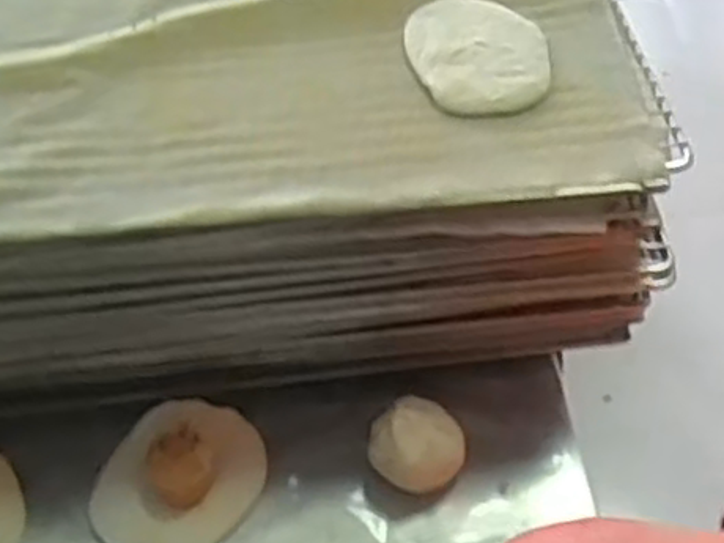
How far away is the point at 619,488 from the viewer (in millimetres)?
1414

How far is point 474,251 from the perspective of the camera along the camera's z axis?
21.80 inches

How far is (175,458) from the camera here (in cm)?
58.8

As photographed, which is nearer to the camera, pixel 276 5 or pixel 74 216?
pixel 74 216

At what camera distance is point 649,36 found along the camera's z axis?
2036mm

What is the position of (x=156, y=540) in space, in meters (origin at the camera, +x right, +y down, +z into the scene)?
(-0.116, 0.153, 0.584)

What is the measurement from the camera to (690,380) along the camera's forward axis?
1.500 meters

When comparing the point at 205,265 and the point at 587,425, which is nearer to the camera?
the point at 205,265

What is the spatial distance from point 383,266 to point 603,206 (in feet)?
0.405

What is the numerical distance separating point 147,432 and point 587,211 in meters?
0.287

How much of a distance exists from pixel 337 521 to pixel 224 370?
0.372ft

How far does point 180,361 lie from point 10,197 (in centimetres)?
13.6

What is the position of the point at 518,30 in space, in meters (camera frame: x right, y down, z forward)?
(0.093, -0.143, 0.599)

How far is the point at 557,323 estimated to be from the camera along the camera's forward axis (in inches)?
24.04

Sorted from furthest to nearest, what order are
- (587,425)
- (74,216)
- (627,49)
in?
1. (587,425)
2. (627,49)
3. (74,216)

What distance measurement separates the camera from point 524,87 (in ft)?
1.876

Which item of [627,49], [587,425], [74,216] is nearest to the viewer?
[74,216]

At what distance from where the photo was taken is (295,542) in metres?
0.583

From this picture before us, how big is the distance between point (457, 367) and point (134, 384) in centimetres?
19.8

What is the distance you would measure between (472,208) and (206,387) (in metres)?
0.209

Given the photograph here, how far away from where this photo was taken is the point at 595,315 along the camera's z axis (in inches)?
23.83

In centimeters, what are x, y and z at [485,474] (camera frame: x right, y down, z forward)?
(7.3, 12.0, 59.5)

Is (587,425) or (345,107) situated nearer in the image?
(345,107)
